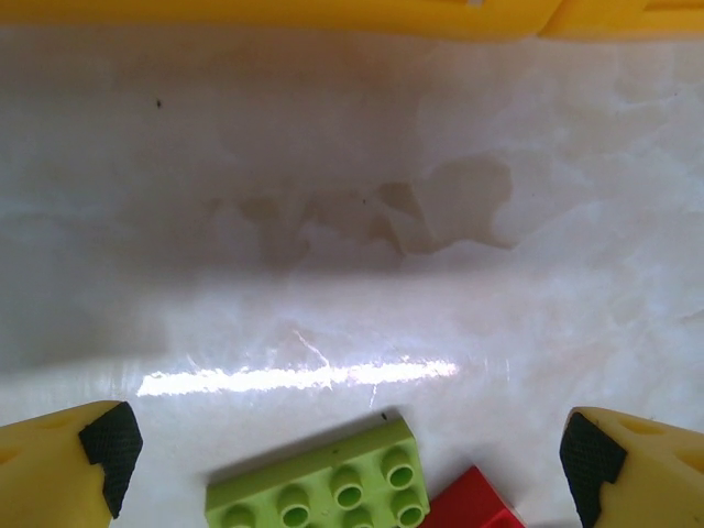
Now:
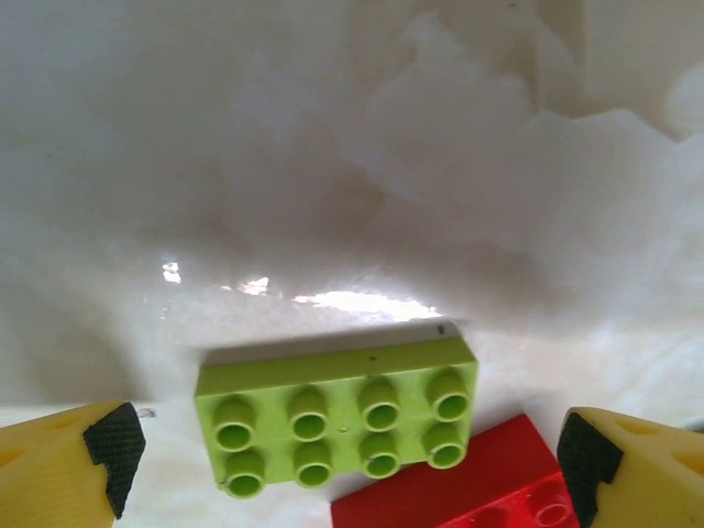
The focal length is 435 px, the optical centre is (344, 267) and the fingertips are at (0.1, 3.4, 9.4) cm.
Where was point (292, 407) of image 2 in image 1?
[280, 504]
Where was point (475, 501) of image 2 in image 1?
out of view
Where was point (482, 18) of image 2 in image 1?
[346, 213]
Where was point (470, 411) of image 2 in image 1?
[419, 477]
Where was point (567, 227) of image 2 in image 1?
[453, 323]
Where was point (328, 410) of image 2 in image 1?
[308, 501]
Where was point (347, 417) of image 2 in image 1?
[325, 503]
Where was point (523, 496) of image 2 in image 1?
out of view
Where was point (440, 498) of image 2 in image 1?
out of view
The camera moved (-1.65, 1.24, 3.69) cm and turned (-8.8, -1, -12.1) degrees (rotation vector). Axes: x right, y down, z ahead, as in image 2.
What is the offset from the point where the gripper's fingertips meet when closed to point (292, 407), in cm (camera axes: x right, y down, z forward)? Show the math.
Same point in image 1: (280, 504)
Lens distortion: small
Without the rotation = (280, 504) rotated by (8.8, 1, 12.1) degrees = (253, 407)
Shift in x = 253 - 292 = -39 px
Pixels from centre = 253 - 344 = -91 px
Depth = (focal length * move right - pixels from centre * move ahead) / shift = (435 * (-1.65) - (-91) * 3.69) / (-39) = (-717.75 - (-335.79)) / (-39) = -381.96 / (-39) = 9.8 cm
Right of the camera = (x - centre x) * depth / focal length = (292 - 344) * 9.8 / 435 = -1.2 cm
Down from the camera = (y - centre y) * depth / focal length = (407 - 267) * 9.8 / 435 = 3.2 cm
From the fingertips = (right, down, depth) - fingertips = (-1.2, 3.2, 9.8) - (0.1, 3.4, 9.4) = (-1.3, -0.2, 0.4) cm
Between the fingers? yes
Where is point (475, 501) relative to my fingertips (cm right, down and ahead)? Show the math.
Same point in image 1: out of view, so can't triangulate
Depth by eye ~ 11.0 cm
Right of the camera = (x - centre x) * depth / focal length = (475 - 344) * 11.0 / 435 = 3.3 cm
Down from the camera = (y - centre y) * depth / focal length = (501 - 267) * 11.0 / 435 = 5.9 cm
From the fingertips = (right, down, depth) - fingertips = (3.3, 5.9, 11.0) - (0.1, 3.4, 9.4) = (3.2, 2.5, 1.6) cm
Between the fingers? no
